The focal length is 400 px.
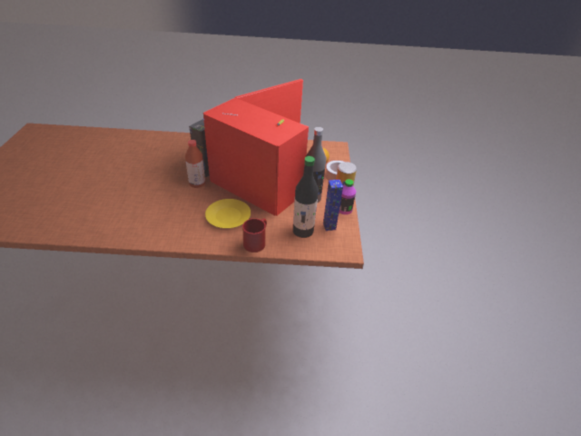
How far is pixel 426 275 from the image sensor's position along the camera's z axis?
239.2 cm

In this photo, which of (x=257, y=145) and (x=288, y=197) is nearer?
(x=257, y=145)

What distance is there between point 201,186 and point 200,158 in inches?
5.06

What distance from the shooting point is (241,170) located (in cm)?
146.5

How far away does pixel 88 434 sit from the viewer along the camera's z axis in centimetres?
165.2

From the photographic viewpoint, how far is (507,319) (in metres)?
2.182

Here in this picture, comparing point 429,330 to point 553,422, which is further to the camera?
point 429,330

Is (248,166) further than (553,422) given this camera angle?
No

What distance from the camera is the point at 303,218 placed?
4.414 feet

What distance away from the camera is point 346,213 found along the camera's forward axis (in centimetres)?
150.7

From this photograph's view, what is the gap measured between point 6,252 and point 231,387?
1615 millimetres

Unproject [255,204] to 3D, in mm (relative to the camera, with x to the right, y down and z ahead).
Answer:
(-133, -50, 1523)

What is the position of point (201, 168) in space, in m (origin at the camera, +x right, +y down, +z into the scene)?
(-0.344, -0.191, 1.547)

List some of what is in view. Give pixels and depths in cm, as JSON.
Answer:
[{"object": "bottle", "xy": [194, 165], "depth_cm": 152.3}, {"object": "plate", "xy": [228, 213], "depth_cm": 148.1}, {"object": "box", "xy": [332, 204], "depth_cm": 135.8}]

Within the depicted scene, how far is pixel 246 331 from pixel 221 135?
1.068 meters

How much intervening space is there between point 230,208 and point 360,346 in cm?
103.1

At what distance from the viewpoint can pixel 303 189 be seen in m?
1.278

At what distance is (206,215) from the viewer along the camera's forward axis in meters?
1.445
